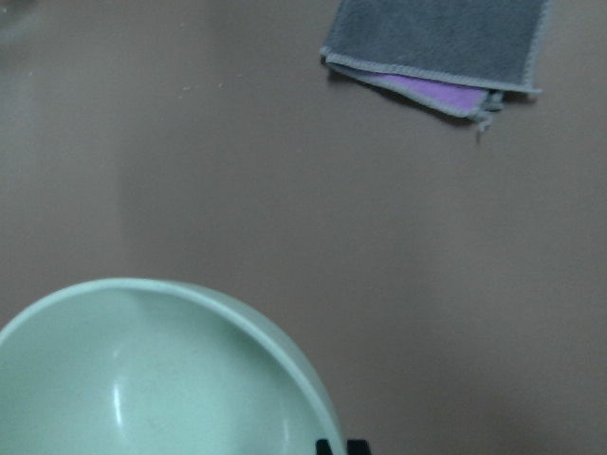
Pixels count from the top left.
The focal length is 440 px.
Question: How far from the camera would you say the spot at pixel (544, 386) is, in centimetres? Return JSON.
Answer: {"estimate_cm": 27.1}

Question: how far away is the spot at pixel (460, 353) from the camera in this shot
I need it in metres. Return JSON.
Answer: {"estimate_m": 0.283}

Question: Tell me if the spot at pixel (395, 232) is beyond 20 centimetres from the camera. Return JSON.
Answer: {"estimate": true}

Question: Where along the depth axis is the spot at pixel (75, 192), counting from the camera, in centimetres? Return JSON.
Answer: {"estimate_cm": 35.5}

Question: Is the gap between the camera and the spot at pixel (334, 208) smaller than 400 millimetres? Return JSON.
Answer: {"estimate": true}

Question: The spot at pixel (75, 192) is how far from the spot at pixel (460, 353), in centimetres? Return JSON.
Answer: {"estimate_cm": 31.4}

